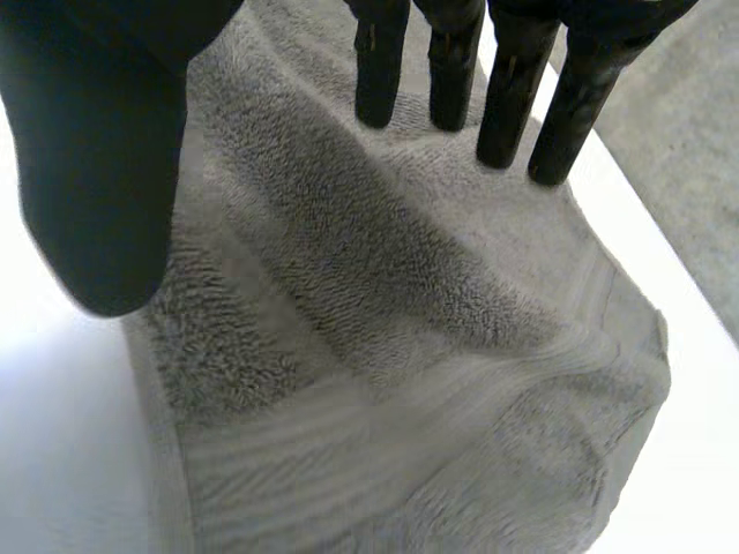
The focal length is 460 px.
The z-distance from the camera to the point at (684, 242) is 513 mm.
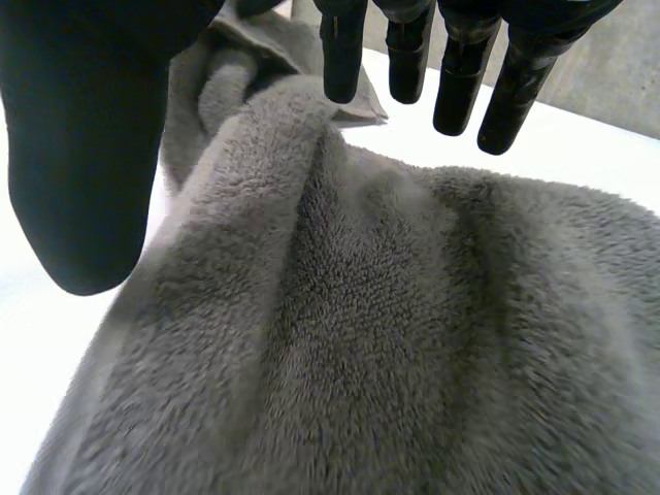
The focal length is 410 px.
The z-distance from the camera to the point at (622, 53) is 560 mm.
